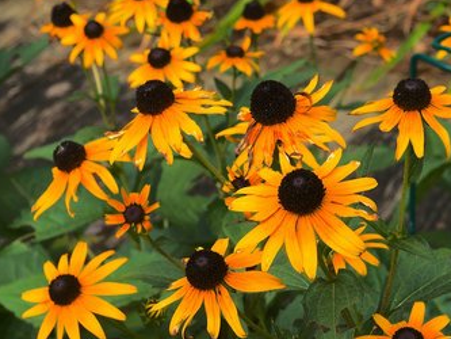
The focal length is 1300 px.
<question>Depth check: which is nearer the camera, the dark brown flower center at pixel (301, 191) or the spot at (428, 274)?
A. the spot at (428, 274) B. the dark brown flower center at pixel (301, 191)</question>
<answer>B. the dark brown flower center at pixel (301, 191)</answer>
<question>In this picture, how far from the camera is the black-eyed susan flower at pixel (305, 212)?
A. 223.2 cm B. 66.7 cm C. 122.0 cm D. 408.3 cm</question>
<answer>B. 66.7 cm</answer>
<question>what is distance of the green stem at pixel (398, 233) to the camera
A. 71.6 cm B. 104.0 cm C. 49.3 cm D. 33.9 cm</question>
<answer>A. 71.6 cm</answer>
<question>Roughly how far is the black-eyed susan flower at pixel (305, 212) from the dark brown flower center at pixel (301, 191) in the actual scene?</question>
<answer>1.2 cm</answer>
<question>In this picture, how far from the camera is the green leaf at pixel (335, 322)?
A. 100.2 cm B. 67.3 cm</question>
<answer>B. 67.3 cm</answer>
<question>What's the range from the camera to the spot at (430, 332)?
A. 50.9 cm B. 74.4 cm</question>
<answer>B. 74.4 cm</answer>
